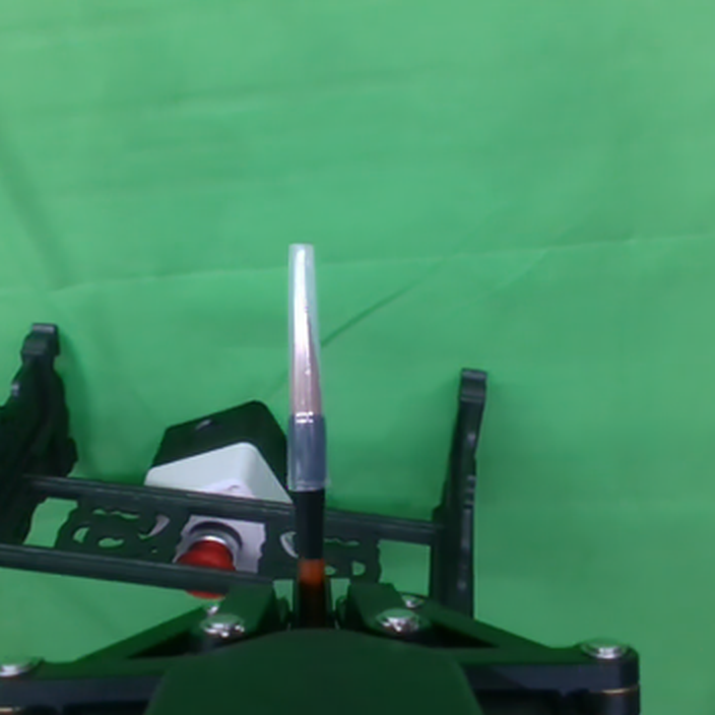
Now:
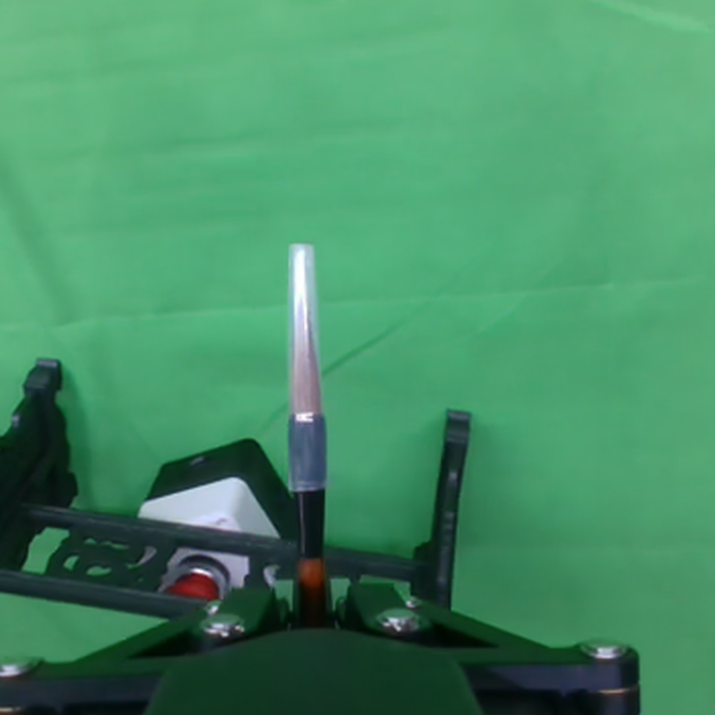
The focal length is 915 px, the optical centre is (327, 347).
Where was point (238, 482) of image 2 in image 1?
[248, 447]
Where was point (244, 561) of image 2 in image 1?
[260, 528]
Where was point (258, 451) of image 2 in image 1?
[267, 414]
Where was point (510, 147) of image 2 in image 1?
[534, 96]
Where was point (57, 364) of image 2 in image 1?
[54, 329]
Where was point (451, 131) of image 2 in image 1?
[472, 79]
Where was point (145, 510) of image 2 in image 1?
[152, 477]
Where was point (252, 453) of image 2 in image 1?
[260, 416]
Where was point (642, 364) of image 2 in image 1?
[664, 320]
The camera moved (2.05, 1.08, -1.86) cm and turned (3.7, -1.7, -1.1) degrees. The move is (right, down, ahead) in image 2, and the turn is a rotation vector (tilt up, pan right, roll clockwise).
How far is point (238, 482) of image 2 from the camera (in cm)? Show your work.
In image 1: (248, 447)
Lens distortion: small
Without the rotation = (248, 447) rotated by (-3.7, 1.7, 1.1) degrees = (272, 506)
Parallax in x = 272 - 238 = 34 px
Pixels from centre = 272 - 327 = -55 px
Depth = (focal length · move right - pixels from centre · move ahead) / parallax = (915 · 2.05 - (-55) · (-1.86)) / 34 = (1875.75 - 102.3) / 34 = 1773.45 / 34 = 52.2 cm
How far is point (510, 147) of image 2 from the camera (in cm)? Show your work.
In image 1: (534, 96)
Lens distortion: small
Without the rotation = (534, 96) rotated by (-3.7, 1.7, 1.1) degrees = (564, 161)
Parallax in x = 564 - 510 = 54 px
Pixels from centre = 564 - 327 = 237 px
Depth = (focal length · move right - pixels from centre · move ahead) / parallax = (915 · 2.05 - 237 · (-1.86)) / 54 = (1875.75 - (-440.82)) / 54 = 2316.57 / 54 = 42.9 cm
